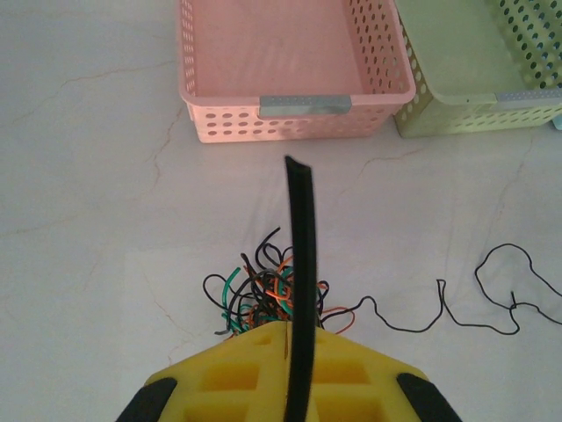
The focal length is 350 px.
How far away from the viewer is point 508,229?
367 millimetres

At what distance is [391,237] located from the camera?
0.35 meters

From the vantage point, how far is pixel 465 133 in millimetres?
404

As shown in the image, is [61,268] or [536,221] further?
[536,221]

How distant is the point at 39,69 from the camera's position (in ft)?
1.19

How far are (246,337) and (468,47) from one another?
0.51 metres

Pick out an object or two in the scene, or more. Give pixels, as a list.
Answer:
- cables [264,291]

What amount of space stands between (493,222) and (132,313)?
1.220ft

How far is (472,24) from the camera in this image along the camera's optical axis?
0.46 meters

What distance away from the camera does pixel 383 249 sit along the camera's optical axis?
0.34 meters

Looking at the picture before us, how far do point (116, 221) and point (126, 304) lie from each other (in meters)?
0.08

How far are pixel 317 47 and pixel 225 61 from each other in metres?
0.11

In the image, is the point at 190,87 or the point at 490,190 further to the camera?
the point at 490,190

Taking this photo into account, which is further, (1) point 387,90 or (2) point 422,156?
(2) point 422,156

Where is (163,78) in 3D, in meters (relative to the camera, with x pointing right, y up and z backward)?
(-0.130, 0.145, -0.378)

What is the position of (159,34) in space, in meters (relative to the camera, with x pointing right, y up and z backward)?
(-0.142, 0.204, -0.398)

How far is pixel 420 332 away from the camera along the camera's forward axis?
12.55 inches

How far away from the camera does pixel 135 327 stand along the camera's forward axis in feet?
0.96
